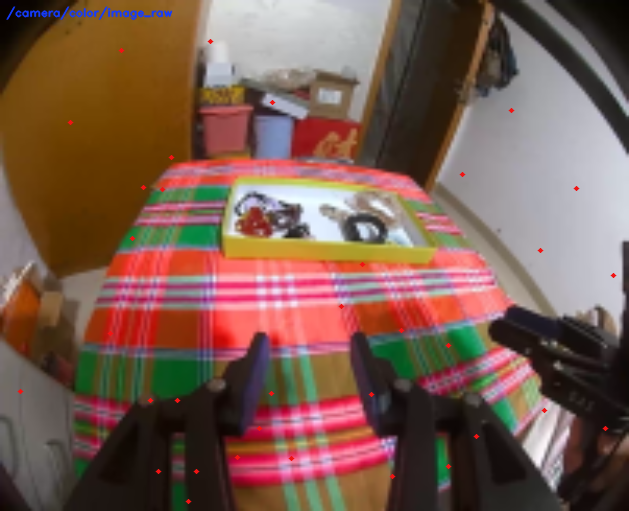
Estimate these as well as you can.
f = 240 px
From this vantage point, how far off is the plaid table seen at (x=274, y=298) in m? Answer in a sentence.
It's 0.242 m away.
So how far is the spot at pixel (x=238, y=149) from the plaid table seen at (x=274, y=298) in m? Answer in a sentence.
They're about 0.921 m apart.
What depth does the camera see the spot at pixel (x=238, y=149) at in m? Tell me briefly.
Estimated at 0.912 m.
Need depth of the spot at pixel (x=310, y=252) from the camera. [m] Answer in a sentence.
I'd estimate 0.276 m.
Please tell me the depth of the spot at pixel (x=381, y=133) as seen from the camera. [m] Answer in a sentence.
It's roughly 1.647 m from the lens.
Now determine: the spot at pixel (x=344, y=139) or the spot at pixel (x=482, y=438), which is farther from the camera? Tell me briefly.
Looks like the spot at pixel (x=344, y=139).
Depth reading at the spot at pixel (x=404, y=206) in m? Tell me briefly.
0.384 m or so.
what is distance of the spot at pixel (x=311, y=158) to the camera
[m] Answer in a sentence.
It's about 1.039 m away.
